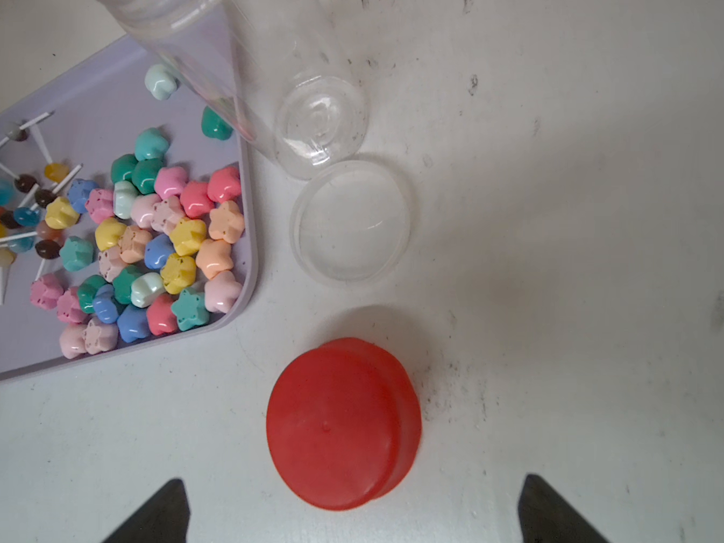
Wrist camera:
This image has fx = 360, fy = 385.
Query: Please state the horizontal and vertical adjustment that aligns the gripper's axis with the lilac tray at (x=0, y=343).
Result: 28 centimeters to the left / 7 centimeters down
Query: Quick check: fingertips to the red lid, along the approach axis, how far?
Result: 6 centimeters
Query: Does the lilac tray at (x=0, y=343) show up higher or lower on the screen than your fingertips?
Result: Higher
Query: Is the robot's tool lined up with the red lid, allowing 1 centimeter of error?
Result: No
